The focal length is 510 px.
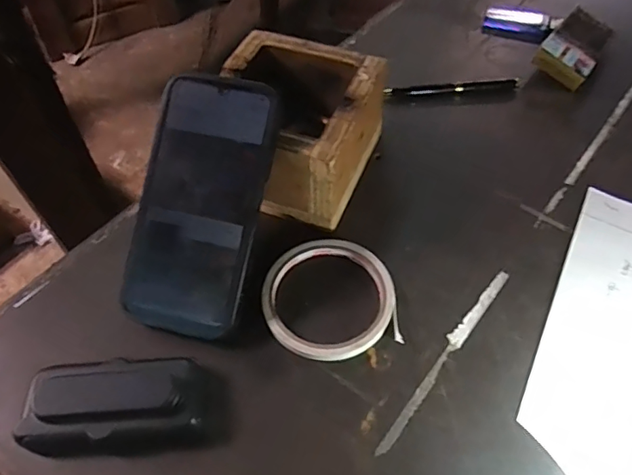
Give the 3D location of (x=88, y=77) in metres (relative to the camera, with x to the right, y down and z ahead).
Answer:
(-0.795, -0.561, 1.771)

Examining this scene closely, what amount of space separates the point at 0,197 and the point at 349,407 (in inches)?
59.07

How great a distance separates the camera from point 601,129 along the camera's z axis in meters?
0.458

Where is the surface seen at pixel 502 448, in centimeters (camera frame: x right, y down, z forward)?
(11.1, 12.5, 30.1)

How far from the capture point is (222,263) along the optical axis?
342 mm

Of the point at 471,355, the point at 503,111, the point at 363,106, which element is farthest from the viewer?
the point at 503,111

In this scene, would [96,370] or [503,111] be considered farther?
[503,111]

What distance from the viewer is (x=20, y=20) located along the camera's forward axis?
33.96 inches

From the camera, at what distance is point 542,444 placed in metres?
0.300

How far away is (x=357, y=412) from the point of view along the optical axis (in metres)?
0.314

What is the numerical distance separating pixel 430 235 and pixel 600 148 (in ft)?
0.601

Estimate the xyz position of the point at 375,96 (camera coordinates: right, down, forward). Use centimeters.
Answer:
(4.5, -10.8, 38.8)

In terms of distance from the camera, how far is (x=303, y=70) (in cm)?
40.7

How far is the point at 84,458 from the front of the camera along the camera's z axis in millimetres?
299

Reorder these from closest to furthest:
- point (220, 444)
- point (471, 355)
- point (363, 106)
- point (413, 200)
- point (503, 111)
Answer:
point (220, 444) → point (471, 355) → point (363, 106) → point (413, 200) → point (503, 111)

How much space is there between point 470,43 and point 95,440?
1.664 feet

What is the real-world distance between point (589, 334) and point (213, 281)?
256 millimetres

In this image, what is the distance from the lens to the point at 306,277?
0.377 metres

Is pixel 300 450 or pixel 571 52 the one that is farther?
pixel 571 52

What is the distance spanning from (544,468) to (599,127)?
31.2cm

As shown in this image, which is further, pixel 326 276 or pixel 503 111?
pixel 503 111

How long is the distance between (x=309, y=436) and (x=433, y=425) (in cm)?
7.6

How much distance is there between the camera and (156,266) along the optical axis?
1.133ft
